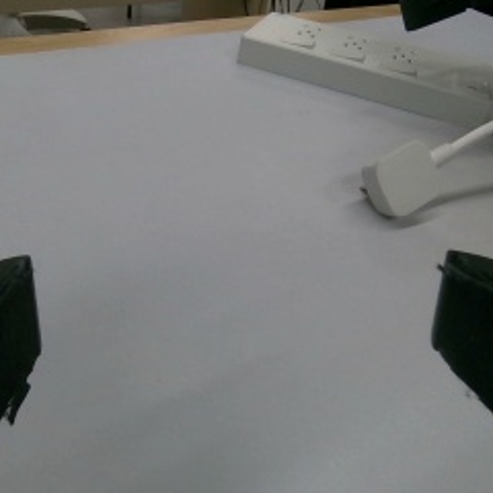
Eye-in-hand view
For a two-finger grasp, how wide is the plug at pixel (401, 179)?

Maybe 1.6 inches.

Find which of the plug at pixel (401, 179) and the power strip lies farther from the camera.

That's the power strip.

